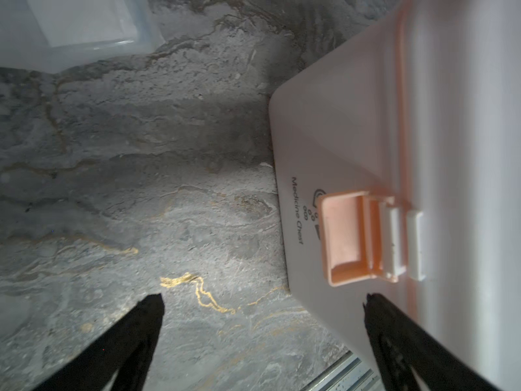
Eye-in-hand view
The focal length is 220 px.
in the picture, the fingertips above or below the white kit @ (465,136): below
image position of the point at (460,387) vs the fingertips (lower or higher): lower
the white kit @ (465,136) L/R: right
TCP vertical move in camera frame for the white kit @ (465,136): up
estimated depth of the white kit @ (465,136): 3.4 inches
